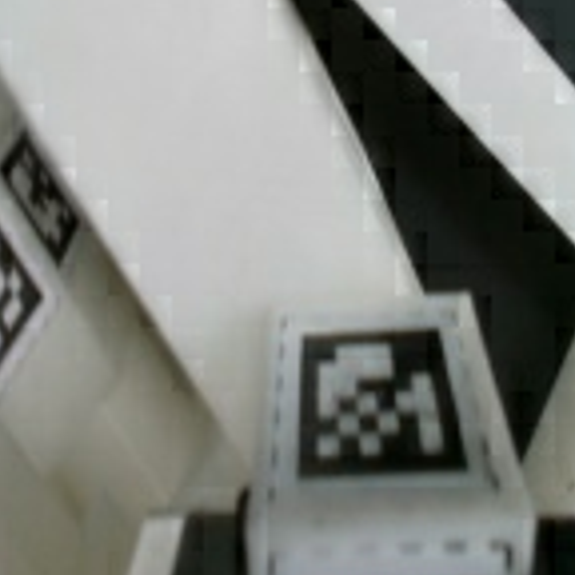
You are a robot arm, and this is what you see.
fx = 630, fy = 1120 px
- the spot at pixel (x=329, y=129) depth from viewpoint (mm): 119
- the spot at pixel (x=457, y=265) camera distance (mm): 206
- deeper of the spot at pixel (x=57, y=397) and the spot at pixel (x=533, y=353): spot at pixel (x=533, y=353)
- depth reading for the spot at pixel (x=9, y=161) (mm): 177
